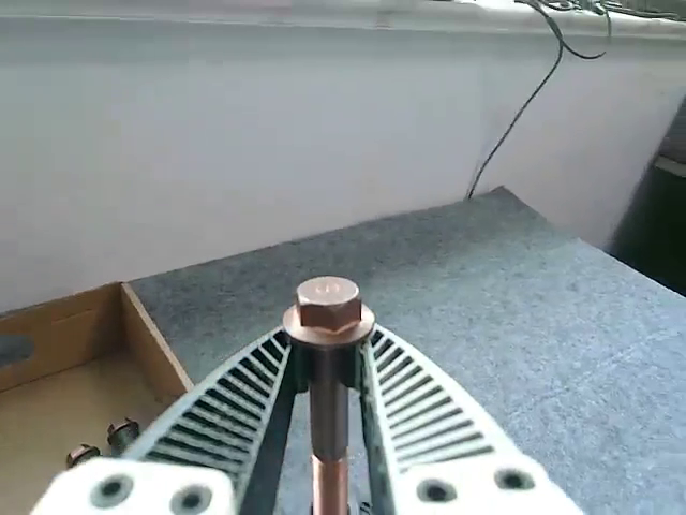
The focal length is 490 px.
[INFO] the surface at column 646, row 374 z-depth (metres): 0.457
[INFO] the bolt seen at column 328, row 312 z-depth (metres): 0.109
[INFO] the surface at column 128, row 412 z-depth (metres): 0.334
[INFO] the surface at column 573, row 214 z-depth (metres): 0.923
